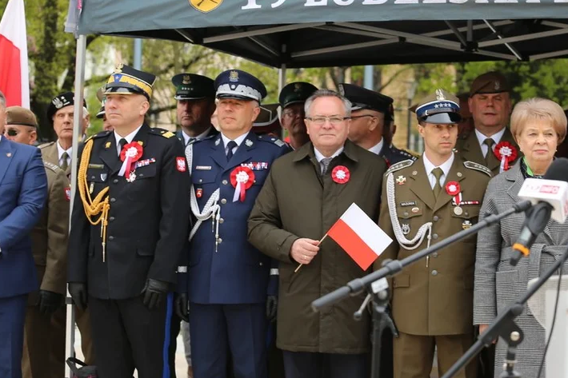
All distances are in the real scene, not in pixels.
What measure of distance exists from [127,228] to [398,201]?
4.75 ft

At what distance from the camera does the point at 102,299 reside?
1089 centimetres

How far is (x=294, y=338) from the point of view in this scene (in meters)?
10.7

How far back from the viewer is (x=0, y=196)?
36.8ft

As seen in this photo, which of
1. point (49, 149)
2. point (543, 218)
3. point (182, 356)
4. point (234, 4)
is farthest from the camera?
point (182, 356)

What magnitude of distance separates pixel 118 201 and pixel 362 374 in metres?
1.58

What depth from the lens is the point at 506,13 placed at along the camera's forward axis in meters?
9.60

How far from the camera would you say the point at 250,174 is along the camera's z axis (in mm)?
11223

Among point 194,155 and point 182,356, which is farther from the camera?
point 182,356

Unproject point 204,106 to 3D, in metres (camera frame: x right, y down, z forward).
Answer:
(-0.50, -0.52, 12.88)

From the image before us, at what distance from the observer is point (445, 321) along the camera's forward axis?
1030cm

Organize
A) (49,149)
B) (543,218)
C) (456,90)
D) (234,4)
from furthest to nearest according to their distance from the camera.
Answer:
(456,90)
(49,149)
(234,4)
(543,218)

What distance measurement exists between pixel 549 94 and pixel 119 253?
23028mm

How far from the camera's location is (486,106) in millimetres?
12592

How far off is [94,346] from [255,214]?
1.15 metres

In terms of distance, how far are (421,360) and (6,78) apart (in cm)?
432

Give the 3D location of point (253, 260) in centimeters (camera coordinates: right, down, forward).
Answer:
(-17, 39, 1107)

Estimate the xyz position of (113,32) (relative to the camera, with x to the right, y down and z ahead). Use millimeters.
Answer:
(-892, -819, 10684)

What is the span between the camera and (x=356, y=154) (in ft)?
36.3

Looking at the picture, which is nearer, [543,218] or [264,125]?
[543,218]

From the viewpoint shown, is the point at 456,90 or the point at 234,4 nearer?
the point at 234,4

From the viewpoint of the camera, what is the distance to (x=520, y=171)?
32.8 ft

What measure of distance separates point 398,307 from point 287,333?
24.3 inches
